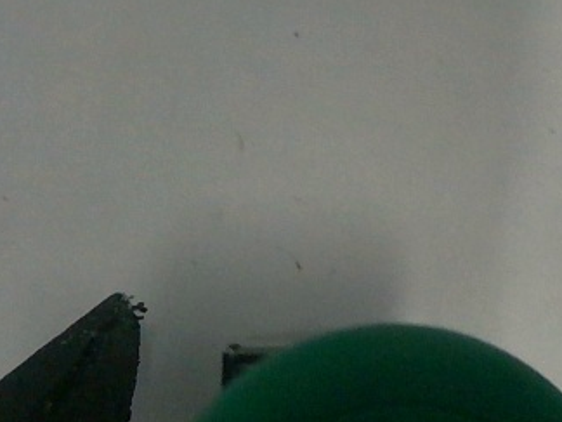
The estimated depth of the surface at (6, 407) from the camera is 8.0 cm.
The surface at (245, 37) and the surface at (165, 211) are 3.7 cm apart.
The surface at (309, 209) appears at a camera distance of 13.0 cm.
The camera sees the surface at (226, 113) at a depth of 13.2 cm.
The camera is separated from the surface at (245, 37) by 13.5 cm.
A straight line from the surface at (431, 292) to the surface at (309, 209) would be 2.7 cm long.
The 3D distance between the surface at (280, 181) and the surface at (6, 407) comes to 6.4 cm.
